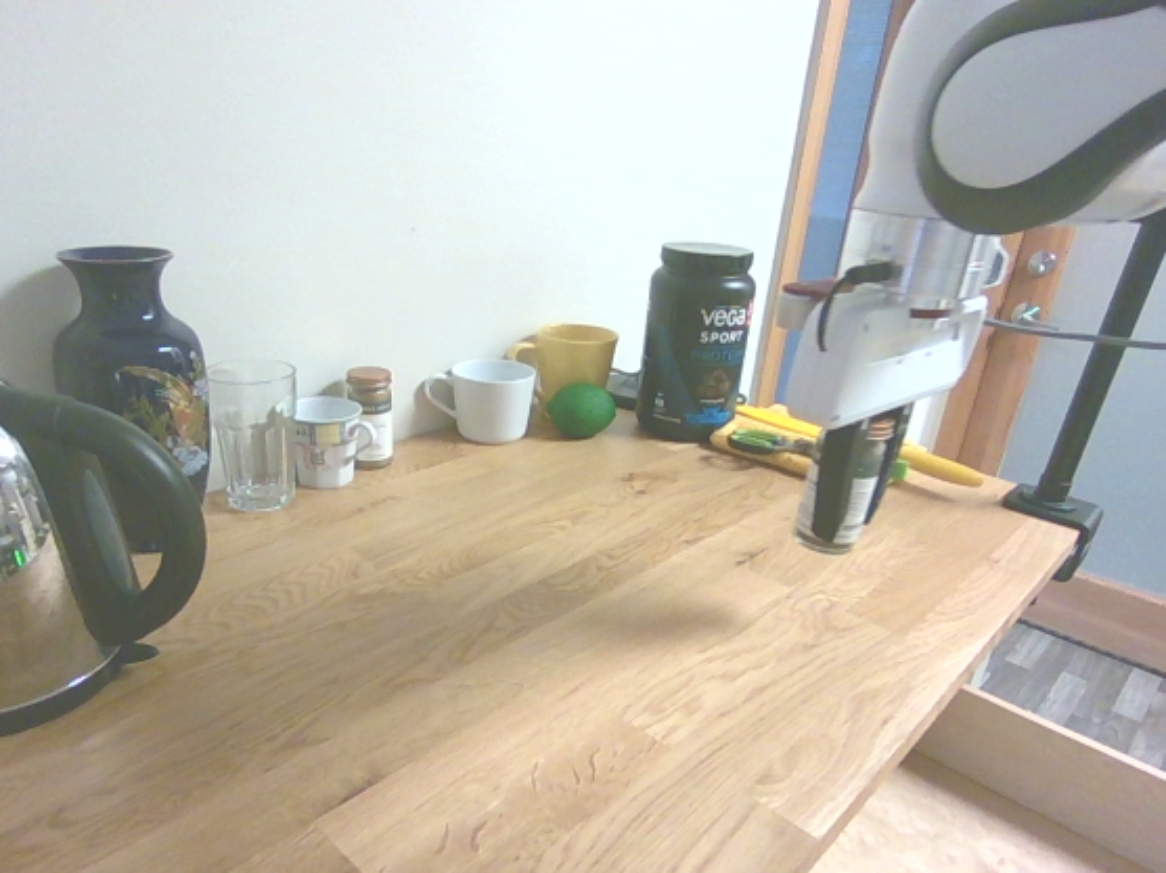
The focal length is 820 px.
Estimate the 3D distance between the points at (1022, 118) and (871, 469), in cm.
29.7
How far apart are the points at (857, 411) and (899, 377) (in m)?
0.04
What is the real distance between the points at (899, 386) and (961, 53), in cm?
22.8
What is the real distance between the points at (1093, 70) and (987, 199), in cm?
6.0
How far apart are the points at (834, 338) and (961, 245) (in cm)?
9.6
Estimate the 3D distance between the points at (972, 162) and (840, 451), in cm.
22.7
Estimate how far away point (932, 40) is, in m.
0.46
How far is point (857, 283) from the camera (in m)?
0.51
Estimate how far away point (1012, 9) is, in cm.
36.9
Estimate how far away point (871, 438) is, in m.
0.61
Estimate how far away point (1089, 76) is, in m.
0.34
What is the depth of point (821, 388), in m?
0.50
